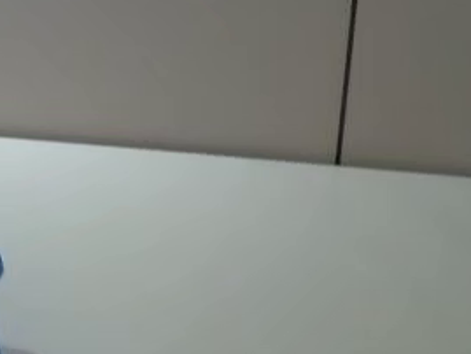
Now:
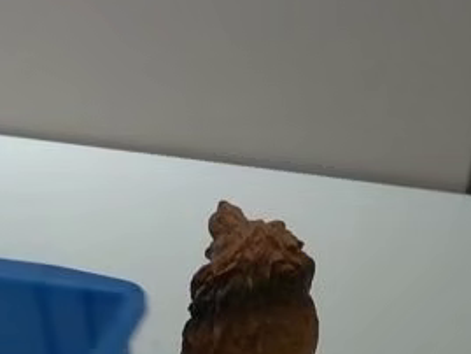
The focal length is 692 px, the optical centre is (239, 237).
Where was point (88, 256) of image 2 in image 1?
out of view
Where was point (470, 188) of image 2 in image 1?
[337, 158]
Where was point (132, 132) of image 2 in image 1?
[10, 120]
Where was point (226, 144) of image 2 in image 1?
[103, 128]
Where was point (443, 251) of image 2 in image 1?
[305, 217]
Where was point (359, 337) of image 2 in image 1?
[222, 296]
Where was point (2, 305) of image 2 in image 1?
out of view
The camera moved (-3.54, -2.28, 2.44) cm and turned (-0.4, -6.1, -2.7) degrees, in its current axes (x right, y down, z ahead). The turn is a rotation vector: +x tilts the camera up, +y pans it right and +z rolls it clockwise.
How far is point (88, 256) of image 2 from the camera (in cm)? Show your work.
Match in image 1: out of view, so can't triangulate
Estimated depth ≈ 45.1 cm
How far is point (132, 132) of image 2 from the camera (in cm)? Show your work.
Match in image 1: (10, 120)
Lens distortion: small
With the camera's turn undone = (10, 120) rotated by (0.4, 6.1, 2.7) degrees = (95, 110)
Parallax in x = 95 - 132 = -37 px
Pixels from centre = 95 - 239 = -144 px
Depth = (focal length · move right - pixels from centre · move ahead) / parallax = (692 · (-3.54) - (-144) · 2.44) / (-37) = (-2449.68 - (-351.36)) / (-37) = -2098.32 / (-37) = 56.7 cm
